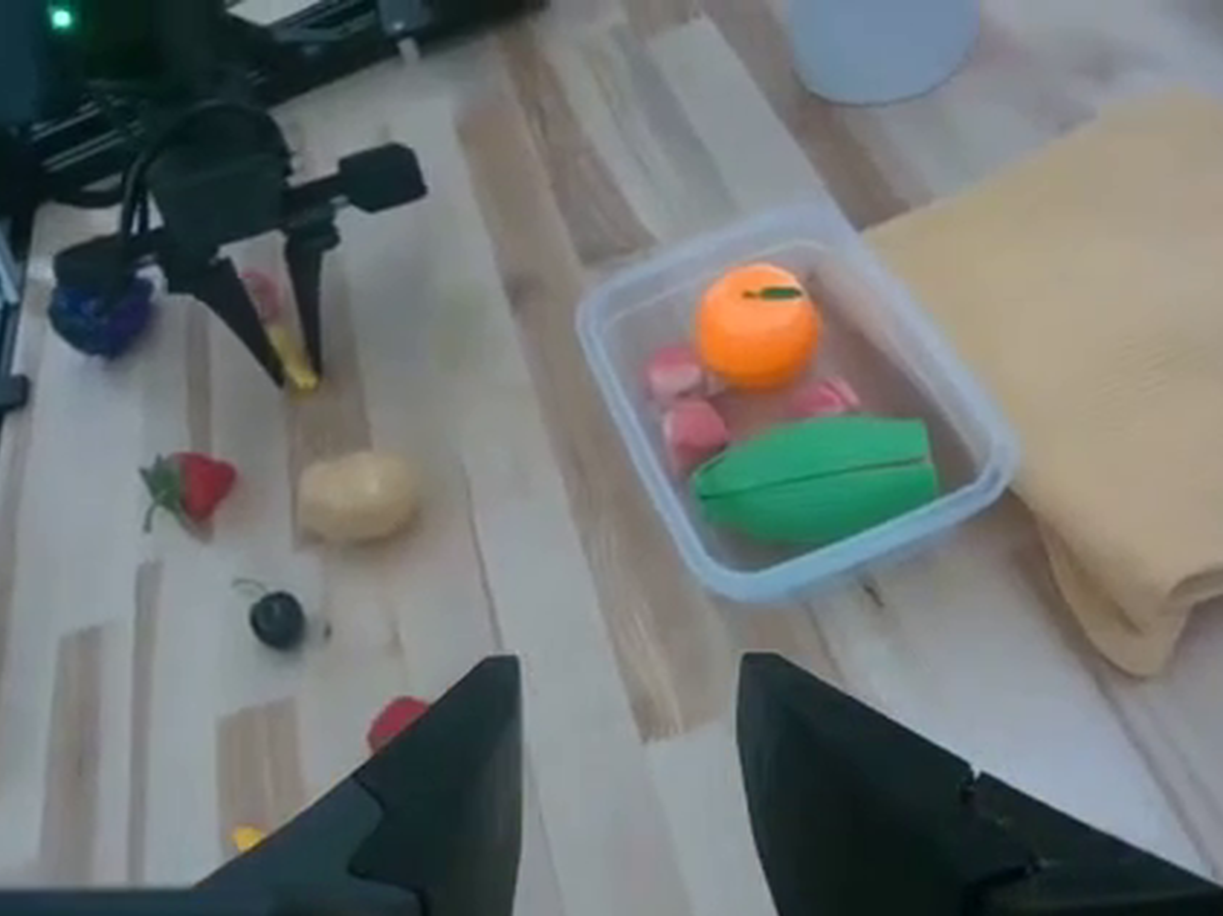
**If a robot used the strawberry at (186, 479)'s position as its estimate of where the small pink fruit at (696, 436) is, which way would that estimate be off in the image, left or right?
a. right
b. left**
b.

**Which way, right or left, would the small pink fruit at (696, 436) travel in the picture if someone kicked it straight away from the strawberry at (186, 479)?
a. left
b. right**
b.

